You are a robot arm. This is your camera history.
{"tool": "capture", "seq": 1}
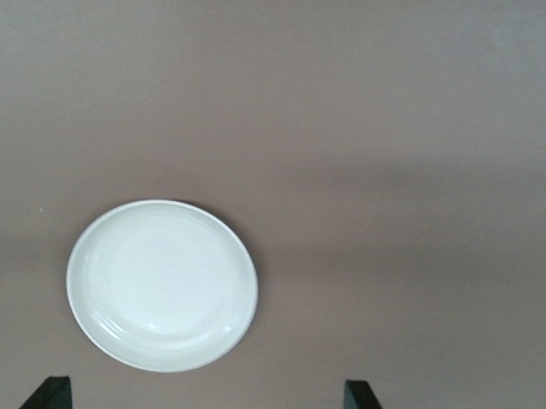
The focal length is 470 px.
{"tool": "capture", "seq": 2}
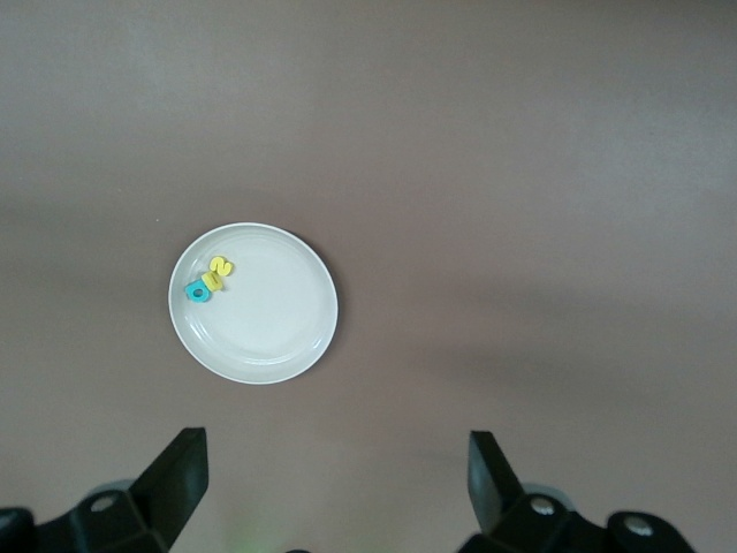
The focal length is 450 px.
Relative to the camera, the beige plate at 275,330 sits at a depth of five hundred fifty-two millimetres.
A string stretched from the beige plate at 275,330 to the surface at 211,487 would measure two hundred fifty-nine millimetres.
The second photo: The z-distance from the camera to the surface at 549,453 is five hundred ninety-five millimetres.
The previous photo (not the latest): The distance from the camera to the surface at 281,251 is five hundred five millimetres.
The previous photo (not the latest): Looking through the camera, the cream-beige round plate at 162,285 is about five hundred millimetres away.
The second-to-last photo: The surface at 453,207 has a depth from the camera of five hundred eight millimetres.
